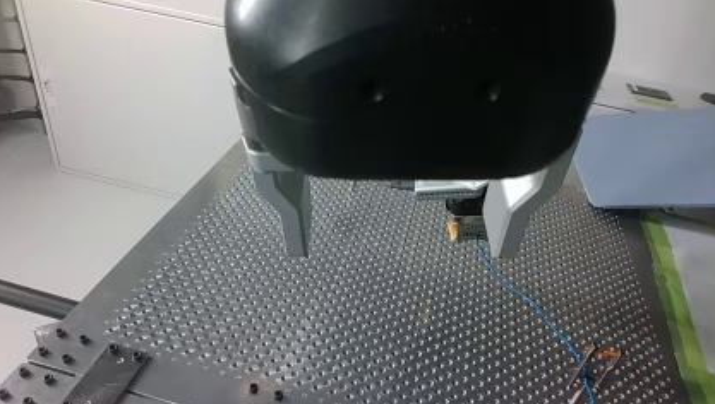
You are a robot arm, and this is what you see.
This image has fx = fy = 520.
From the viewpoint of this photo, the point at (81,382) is 57 cm away.
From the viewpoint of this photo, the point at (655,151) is 117 cm away.
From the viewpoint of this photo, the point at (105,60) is 173 cm away.
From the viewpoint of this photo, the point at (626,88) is 151 cm away.
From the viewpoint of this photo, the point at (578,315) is 77 cm away.
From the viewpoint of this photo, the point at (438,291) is 77 cm away.
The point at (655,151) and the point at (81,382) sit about 118 cm from each other.
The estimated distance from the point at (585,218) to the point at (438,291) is 40 cm.
